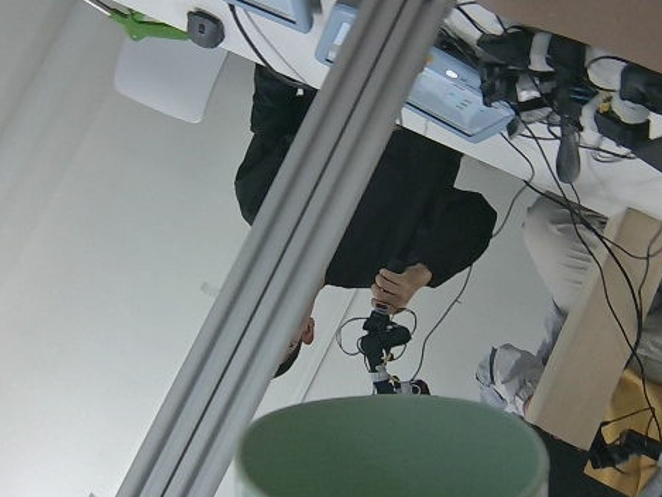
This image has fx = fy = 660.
Operator: Depth to the surface at <243, 438>, please. I need it in centimetres. Leave out the unit.
Robot: 14.9
Operator: Depth to the surface at <126, 490>, please. I need it in centimetres. Leave out the unit.
Robot: 50.7
Operator: Depth to the surface at <357, 181>, please. I need it in centimetres. Leave out the unit.
Robot: 52.9
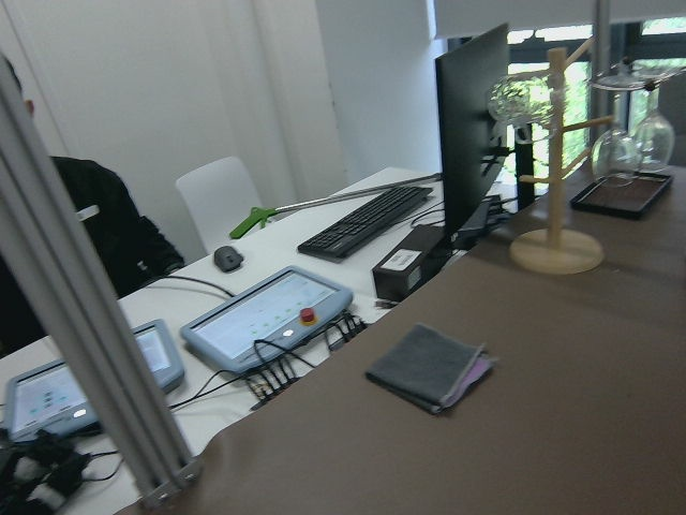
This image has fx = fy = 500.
Operator: Depth to the surface at <180, 453>, please. I need it in centimetres. Leave out the unit.
Robot: 55.4
Operator: Depth to the surface at <583, 312>, please. I need it in centimetres. Leave out the unit.
Robot: 66.6
Operator: Depth to the surface at <71, 487>, please. I need it in centimetres. Leave out the unit.
Robot: 65.4
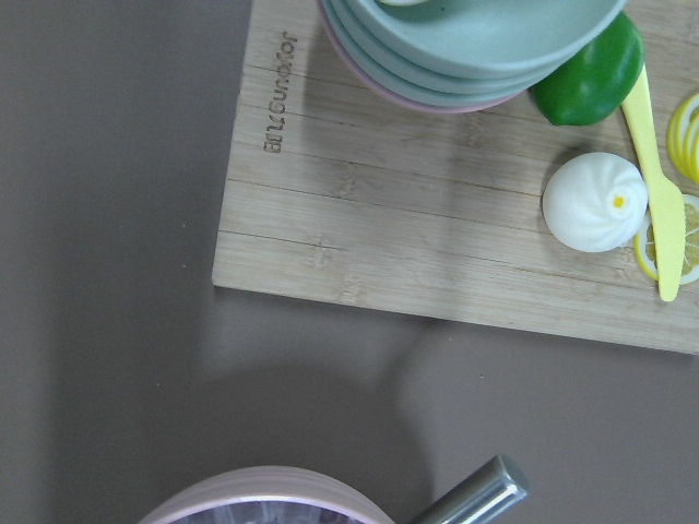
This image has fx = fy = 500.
Operator: Depth to the surface at <135, 433>, please. I need it in centimetres. Leave out the unit.
Robot: 32.4
Operator: Depth to the surface at <363, 84>, please. I need it in centimetres. Leave out the unit.
Robot: 30.2
Operator: Depth to the surface at <178, 429>, please. I need it in centimetres. Leave out the unit.
Robot: 32.6
